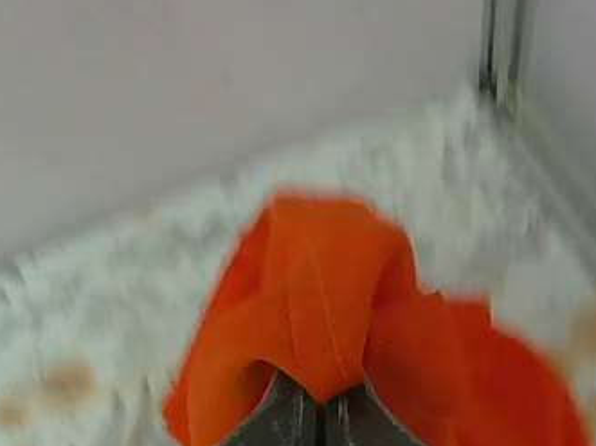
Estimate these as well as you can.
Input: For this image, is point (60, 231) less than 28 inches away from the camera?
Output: Yes
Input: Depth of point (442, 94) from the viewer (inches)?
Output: Around 22.5 inches
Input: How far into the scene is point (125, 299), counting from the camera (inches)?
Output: Around 20.5 inches
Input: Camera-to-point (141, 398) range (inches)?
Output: Around 18.7 inches
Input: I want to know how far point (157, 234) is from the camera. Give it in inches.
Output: Around 21.5 inches
